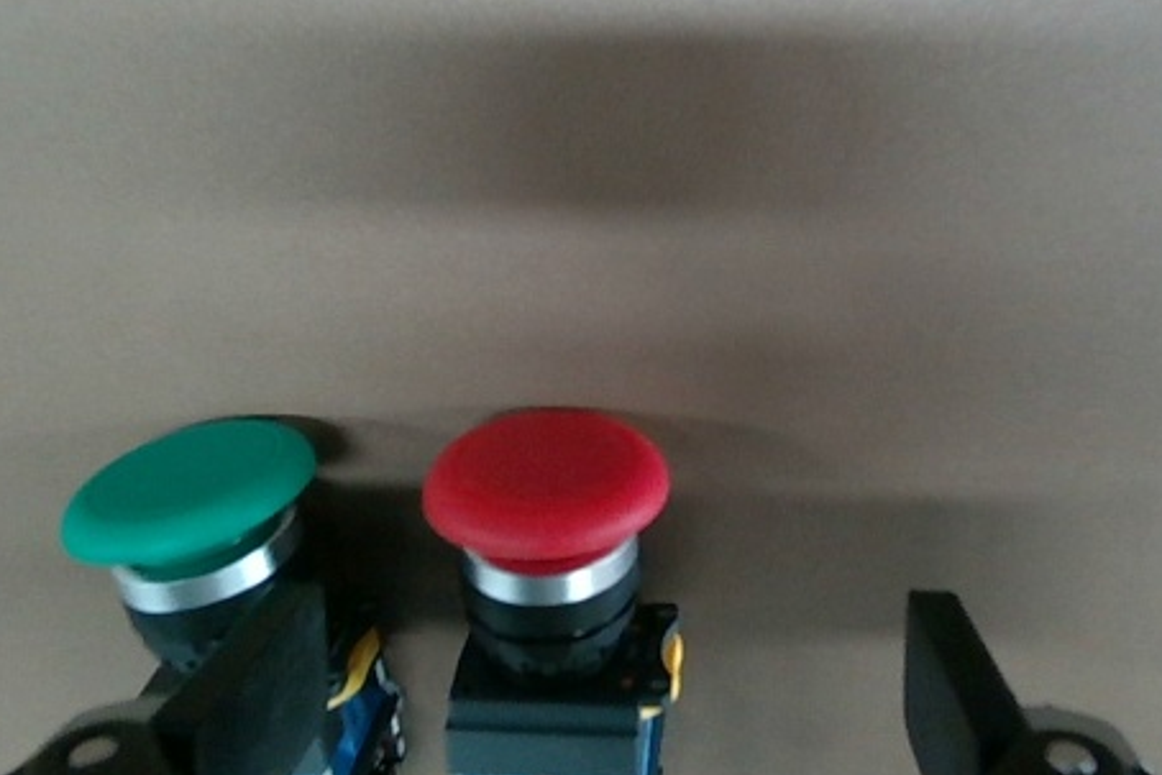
To reach the red button located at (x=538, y=492), does the green button located at (x=190, y=500) need to go left or right, judging by the image?
right

Check this for me: is the red button located at (x=538, y=492) wider than 25 millimeters? True or false?
true

